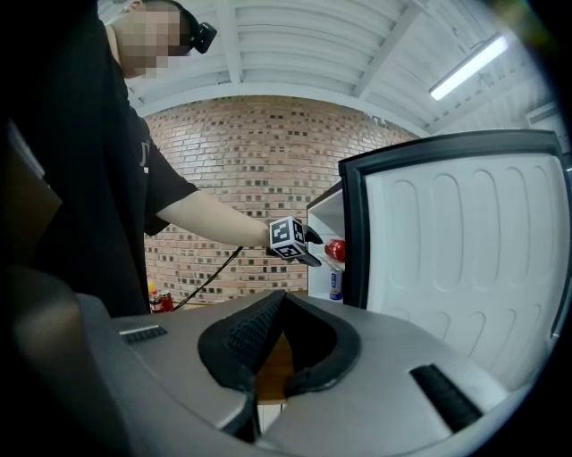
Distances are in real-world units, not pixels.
The distance of pixel (238, 121) from pixel (239, 139) is about 0.21 m.
The z-distance from the camera to pixel (238, 121) is 1.00 m.
The distance of pixel (328, 166) from pixel (303, 133) is about 0.38 m.
The depth of pixel (239, 139) is 1.00 m.
In terms of distance to the camera, between pixel (275, 215) and pixel (348, 211) the larger belongs to pixel (275, 215).
From the lens, pixel (328, 166) is about 1.08 m away.
distance from pixel (315, 118) to pixel (275, 215) is roughly 1.03 m
The distance between the lens and pixel (303, 133) is 1.07 m.
